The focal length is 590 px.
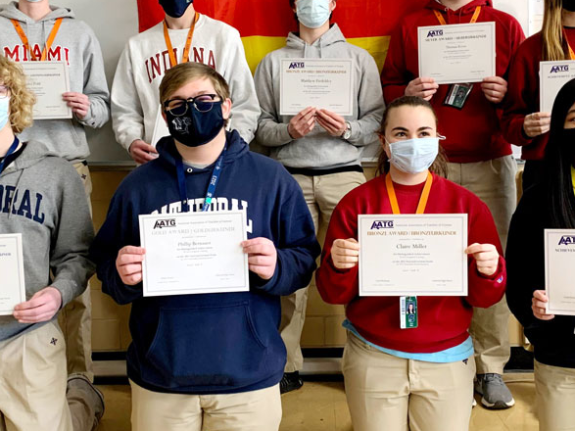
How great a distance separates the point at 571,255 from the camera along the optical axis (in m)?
1.99

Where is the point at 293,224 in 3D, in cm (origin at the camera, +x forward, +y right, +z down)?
(231, 2, 4)

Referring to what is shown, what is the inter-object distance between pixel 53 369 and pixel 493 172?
224 cm

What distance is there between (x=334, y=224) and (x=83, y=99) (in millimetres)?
1538

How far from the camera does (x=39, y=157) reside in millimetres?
2406

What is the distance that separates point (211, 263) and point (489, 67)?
171cm

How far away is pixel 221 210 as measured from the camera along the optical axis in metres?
2.20

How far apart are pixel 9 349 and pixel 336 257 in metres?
1.29

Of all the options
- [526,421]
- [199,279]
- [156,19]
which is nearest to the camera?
[199,279]

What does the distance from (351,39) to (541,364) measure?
2.08 m

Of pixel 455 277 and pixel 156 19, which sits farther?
pixel 156 19

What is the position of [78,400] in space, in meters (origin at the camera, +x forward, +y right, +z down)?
(2.81, -0.97, 0.86)

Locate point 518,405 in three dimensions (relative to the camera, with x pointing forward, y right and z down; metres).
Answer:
(2.98, 1.17, 0.95)

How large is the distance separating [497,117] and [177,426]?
2.08 m

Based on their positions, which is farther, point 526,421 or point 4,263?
point 526,421

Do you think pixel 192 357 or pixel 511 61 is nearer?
pixel 192 357

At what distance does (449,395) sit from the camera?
7.33ft

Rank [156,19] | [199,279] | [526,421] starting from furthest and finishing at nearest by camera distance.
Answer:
[156,19] > [526,421] > [199,279]

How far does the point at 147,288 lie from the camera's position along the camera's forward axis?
6.75 ft

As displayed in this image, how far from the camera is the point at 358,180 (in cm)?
312

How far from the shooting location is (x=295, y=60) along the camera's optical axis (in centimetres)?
290

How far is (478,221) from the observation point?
224cm

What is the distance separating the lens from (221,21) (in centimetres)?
343
